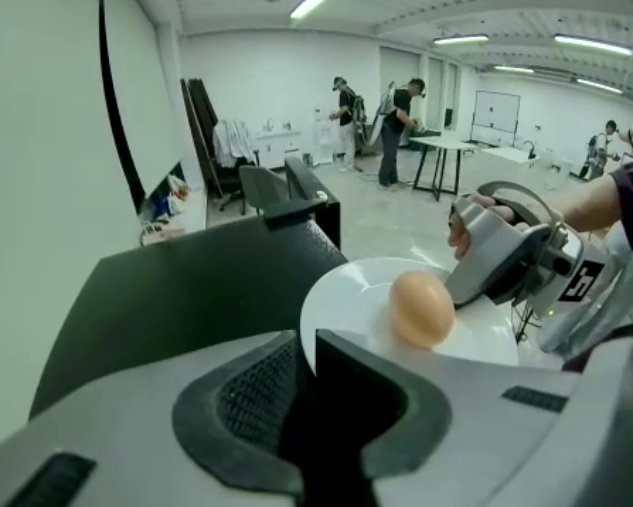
From the camera, how far is the point at (266, 174) (m)? Roughly is fine.
Answer:
1.5
What distance separates the point at (375, 68) from the point at (108, 208) (m)? Roughly is fine.
Answer:
5.4
Which one is more in the foreground, the point at (108, 208) or the point at (200, 170)?
Answer:
point at (108, 208)
Check whether the distance from the camera to the point at (210, 133) exceeds 1.2 m. Answer yes or no.
Answer:
Yes.
At what distance from the camera does the point at (350, 210) appear (m)? Roughly is fine.
Answer:
2.5
